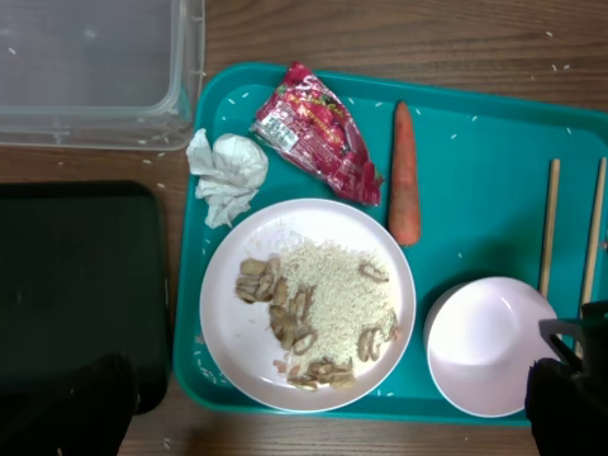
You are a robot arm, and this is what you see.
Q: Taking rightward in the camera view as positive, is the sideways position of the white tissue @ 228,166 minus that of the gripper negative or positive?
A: negative
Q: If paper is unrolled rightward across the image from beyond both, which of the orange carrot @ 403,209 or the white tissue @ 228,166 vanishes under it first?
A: the white tissue
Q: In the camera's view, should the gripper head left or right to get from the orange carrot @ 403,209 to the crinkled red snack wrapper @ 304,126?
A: left
